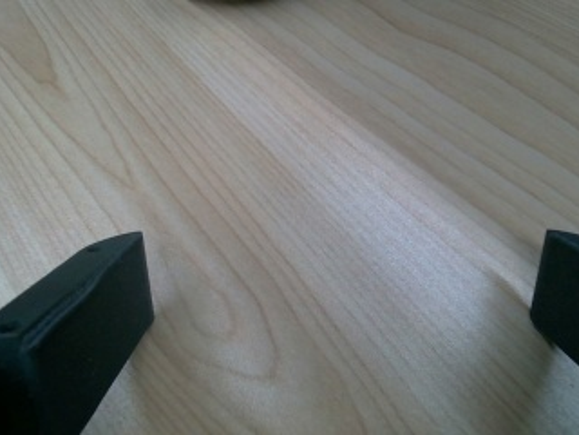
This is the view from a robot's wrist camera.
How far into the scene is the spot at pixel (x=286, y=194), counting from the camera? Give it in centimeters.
About 10.6 centimeters from the camera.
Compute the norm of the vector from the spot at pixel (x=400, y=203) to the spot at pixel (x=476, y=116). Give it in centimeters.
4.1 centimeters
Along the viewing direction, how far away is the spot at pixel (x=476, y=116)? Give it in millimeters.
That's 118 millimeters.
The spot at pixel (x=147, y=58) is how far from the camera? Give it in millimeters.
130 millimeters.
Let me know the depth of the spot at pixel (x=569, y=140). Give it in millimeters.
About 114 millimeters from the camera.
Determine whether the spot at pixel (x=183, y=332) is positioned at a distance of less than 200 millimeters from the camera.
Yes
